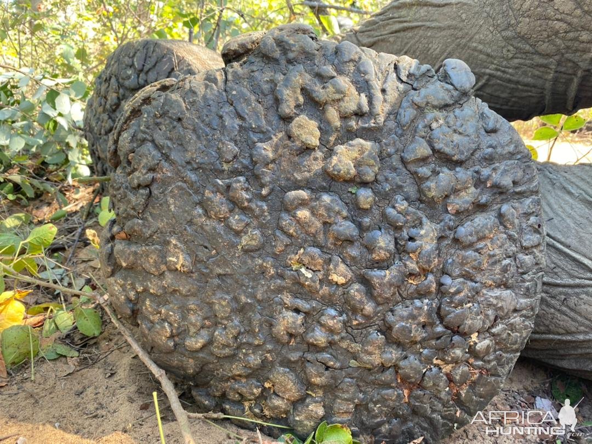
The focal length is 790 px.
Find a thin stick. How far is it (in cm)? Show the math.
Pixel: (83, 225)
Endpoints: (66, 265), (97, 188)
Size in pixels = sqrt((97 - 66)^2 + (265 - 188)^2) = 83 px
True size: about 14.0 cm
Distance from the camera = focal length * true size / size in pixels = 790 * 14.0 / 83 = 133.3 cm
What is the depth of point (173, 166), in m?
0.912
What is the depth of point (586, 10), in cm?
112.2
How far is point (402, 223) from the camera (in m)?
0.899
